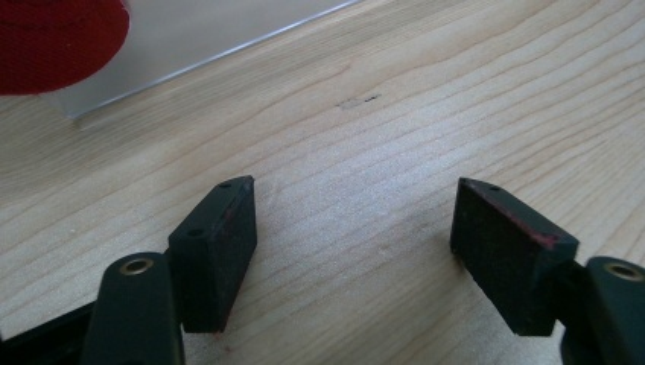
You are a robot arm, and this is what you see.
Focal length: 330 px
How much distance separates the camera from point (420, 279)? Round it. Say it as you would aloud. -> fifteen centimetres
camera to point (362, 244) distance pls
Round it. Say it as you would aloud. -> fifteen centimetres
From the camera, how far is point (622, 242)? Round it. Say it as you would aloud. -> sixteen centimetres
